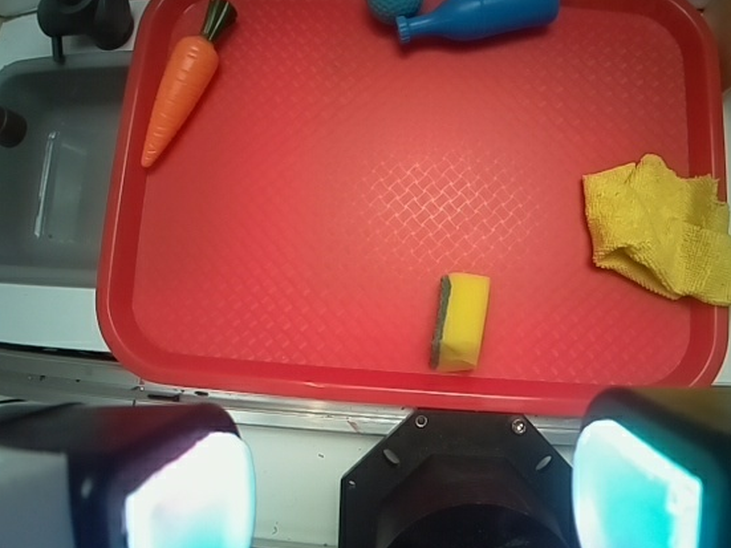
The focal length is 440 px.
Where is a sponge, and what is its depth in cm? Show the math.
Position in the image: (463, 321)
Edge pixels: (437, 320), (483, 326)
Span in the image = sqrt((483 - 437)**2 + (326 - 320)**2) = 46 px
True span ~ 2.7 cm
Depth = focal length * true span / span in the image = 440 * 2.7 / 46 = 25.8 cm
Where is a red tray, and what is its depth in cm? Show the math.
Position in the image: (328, 214)
Edge pixels: (406, 405), (428, 43)
Span in the image = sqrt((428 - 406)**2 + (405 - 43)**2) = 363 px
True span ~ 25.5 cm
Depth = focal length * true span / span in the image = 440 * 25.5 / 363 = 30.9 cm
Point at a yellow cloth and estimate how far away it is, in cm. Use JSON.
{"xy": [675, 234], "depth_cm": 28.6}
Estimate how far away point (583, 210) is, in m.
0.300
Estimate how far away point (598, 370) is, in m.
0.289
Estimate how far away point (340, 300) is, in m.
0.298
